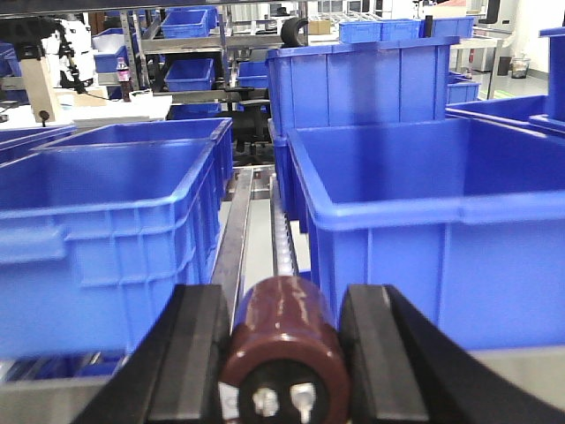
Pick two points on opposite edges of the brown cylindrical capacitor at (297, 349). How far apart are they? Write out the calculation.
Real span ~ 2.2 cm
Edge pixels: (229, 349), (341, 349)
Span in pixels = 341 - 229 = 112 px
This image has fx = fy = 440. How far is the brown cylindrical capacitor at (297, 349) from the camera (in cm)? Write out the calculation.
Depth = focal length * real span / span in pixels = 440 * 2.2 / 112 = 8.6 cm
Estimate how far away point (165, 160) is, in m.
0.80
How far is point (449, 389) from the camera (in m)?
0.07
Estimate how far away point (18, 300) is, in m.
0.44
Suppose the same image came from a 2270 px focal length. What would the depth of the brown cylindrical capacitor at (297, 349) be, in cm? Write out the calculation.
Depth = focal length * real span / span in pixels = 2270 * 2.2 / 112 = 44.6 cm
